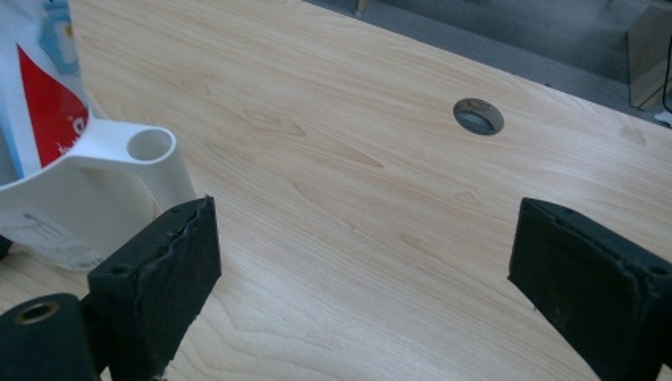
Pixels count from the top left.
> Does point column 444, row 327 or point column 368, row 197 sit farther from the camera? Answer in a sentence.
Point column 368, row 197 is further away.
> Farther one, point column 170, row 342 or point column 265, row 94? Answer in a sentence.
It would be point column 265, row 94.
> how far apart point column 265, row 94 and point column 576, row 364
In centimetres, please. Tell me briefly.
Looks like 31.4 centimeters.
> Is the separation between point column 316, row 273 and the camera under 10 centimeters? Yes or no?
no
> Answer this for the image: point column 37, row 337 closer to the camera than point column 576, row 364? Yes or no?
yes
